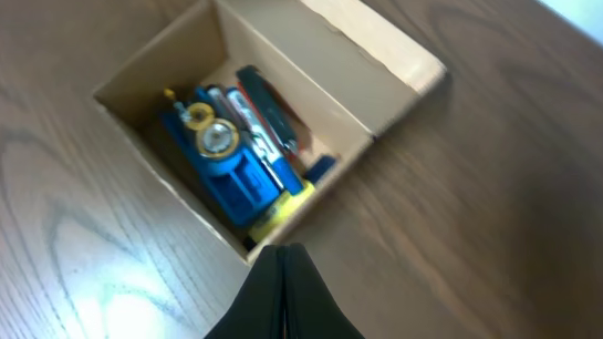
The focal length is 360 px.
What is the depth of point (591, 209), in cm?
35.7
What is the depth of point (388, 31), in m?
0.381
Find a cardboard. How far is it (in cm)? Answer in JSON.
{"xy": [281, 21], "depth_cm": 35.0}
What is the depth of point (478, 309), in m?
0.331
